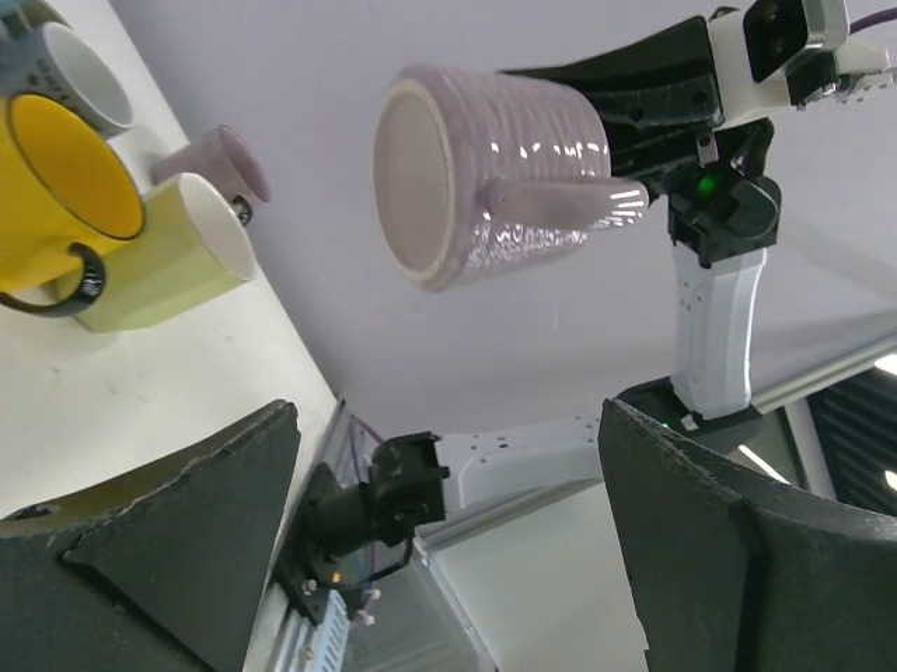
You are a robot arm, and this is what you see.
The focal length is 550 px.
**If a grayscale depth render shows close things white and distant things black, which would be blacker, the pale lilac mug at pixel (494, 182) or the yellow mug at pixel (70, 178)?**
The yellow mug

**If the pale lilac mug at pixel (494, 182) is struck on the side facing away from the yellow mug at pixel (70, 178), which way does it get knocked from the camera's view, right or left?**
Left

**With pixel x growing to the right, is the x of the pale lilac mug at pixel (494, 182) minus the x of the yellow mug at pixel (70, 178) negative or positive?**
Positive

